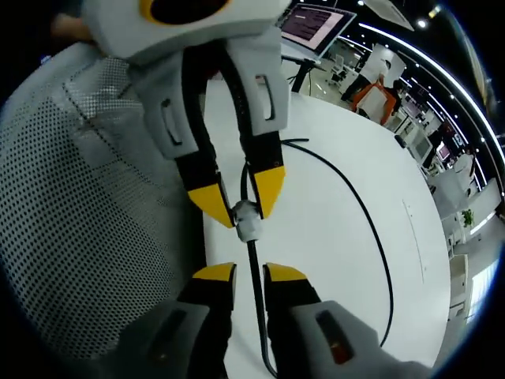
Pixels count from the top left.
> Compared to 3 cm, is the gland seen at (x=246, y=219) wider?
no
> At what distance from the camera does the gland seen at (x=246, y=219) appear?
~12.4 cm
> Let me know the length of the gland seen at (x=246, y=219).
~3.2 cm
